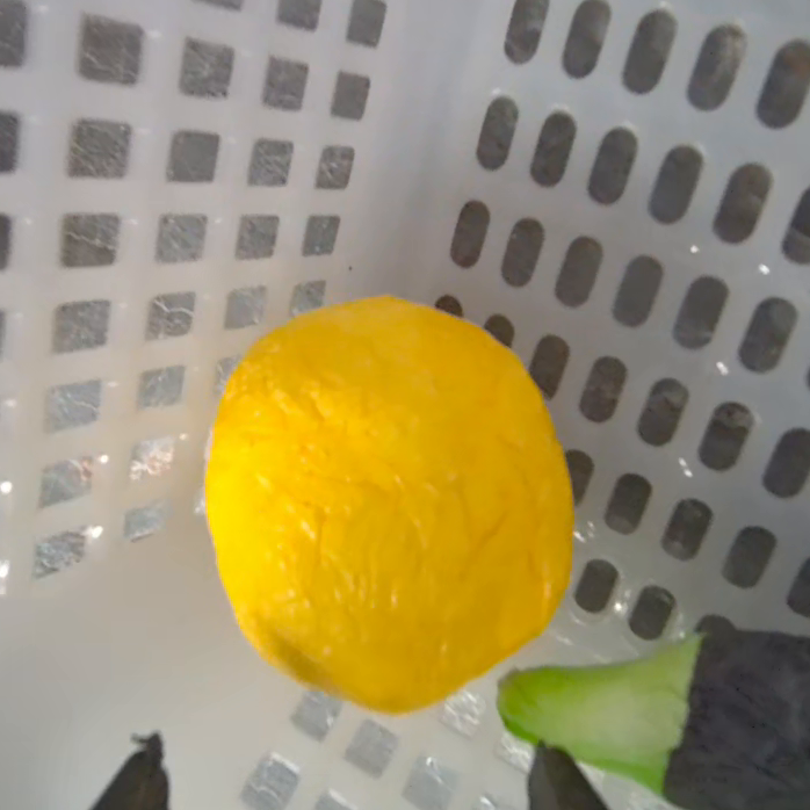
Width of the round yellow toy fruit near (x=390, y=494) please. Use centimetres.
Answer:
4.8 centimetres
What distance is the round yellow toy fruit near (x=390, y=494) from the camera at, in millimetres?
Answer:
97 millimetres
